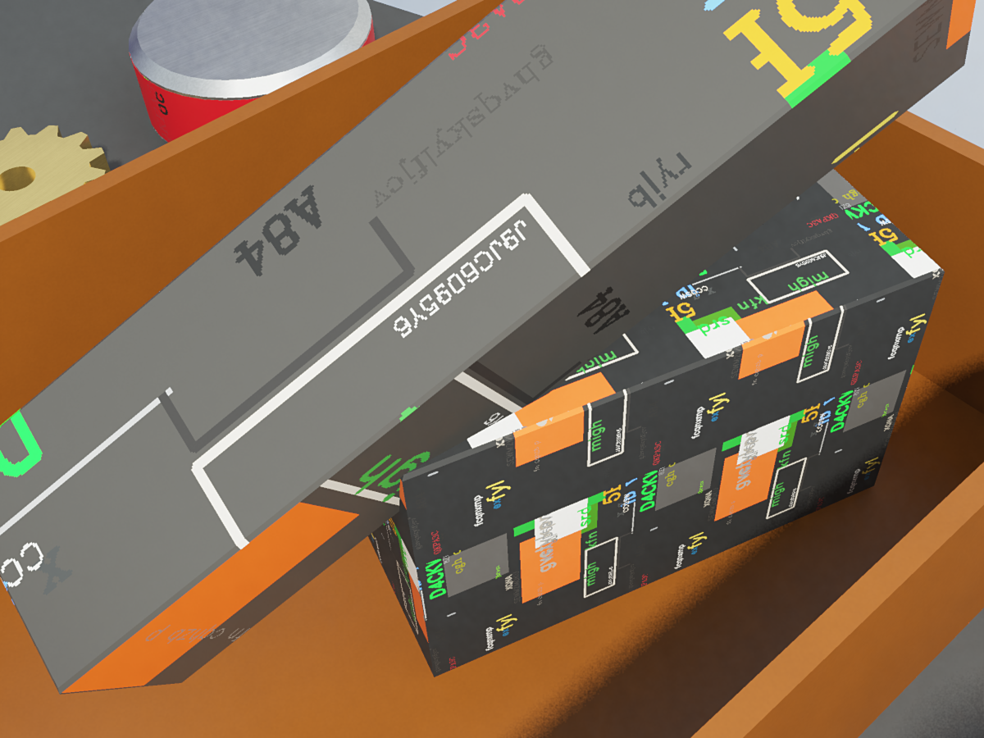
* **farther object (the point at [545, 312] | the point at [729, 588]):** the point at [729, 588]
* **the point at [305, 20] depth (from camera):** 407 millimeters
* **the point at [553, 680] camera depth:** 271 millimeters
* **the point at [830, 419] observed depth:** 270 millimeters
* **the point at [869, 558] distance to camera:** 290 millimeters
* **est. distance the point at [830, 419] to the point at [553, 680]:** 87 millimeters
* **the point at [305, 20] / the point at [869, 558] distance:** 258 millimeters
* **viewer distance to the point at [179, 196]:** 301 millimeters
